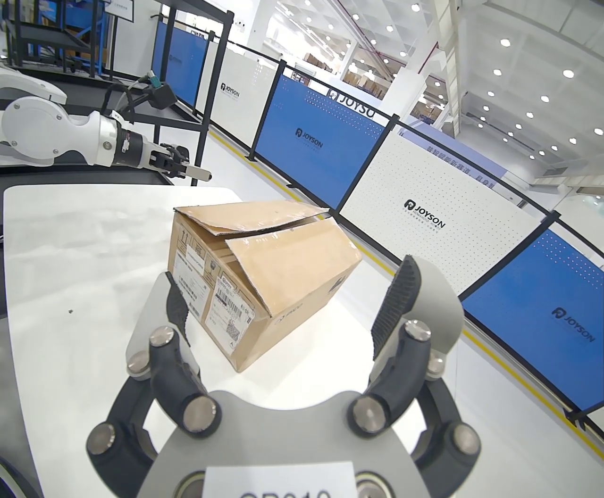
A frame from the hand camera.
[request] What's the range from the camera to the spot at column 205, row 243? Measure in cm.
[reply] about 31.9 cm
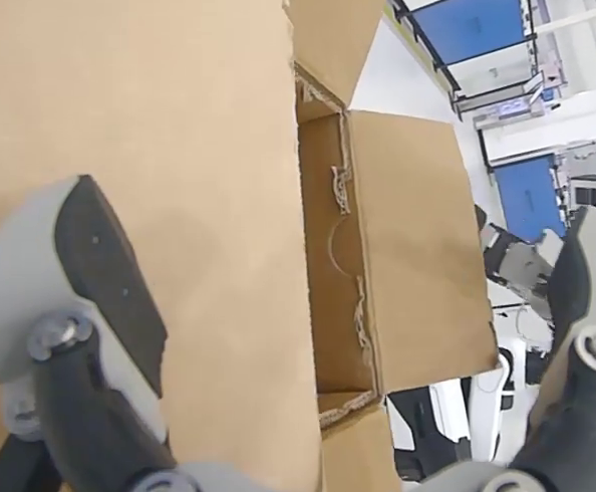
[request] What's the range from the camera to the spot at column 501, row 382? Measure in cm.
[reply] about 215.0 cm
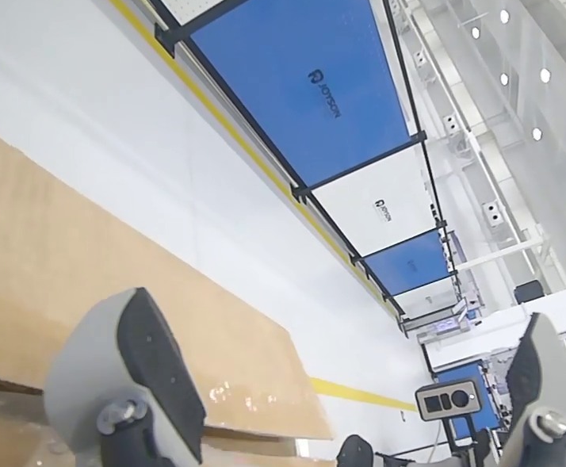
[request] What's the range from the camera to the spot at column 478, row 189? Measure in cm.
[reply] about 674.5 cm
